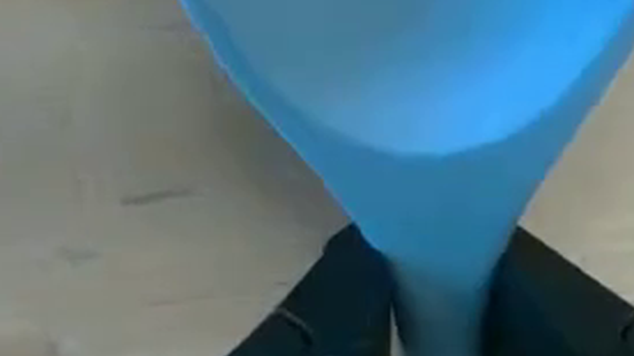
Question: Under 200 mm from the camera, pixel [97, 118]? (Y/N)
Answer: Y

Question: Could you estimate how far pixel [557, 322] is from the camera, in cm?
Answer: 7.3

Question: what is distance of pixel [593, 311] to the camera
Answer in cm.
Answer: 7.5

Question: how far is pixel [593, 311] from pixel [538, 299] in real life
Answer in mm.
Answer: 6

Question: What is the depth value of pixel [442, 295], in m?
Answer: 0.092

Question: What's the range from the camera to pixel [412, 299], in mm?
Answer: 92

